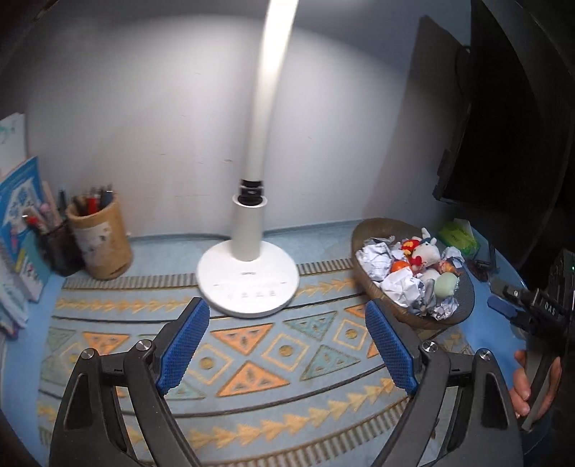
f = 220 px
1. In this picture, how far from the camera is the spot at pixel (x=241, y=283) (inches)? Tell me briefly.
Approximately 12 inches.
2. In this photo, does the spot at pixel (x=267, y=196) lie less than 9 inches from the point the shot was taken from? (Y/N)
N
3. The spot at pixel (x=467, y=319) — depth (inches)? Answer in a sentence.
That's 13 inches.
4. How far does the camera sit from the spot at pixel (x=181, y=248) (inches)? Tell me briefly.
Around 15 inches.
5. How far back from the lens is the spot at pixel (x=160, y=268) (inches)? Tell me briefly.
13 inches from the camera.
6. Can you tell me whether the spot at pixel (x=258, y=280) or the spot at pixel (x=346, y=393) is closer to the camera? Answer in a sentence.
The spot at pixel (x=346, y=393) is closer.
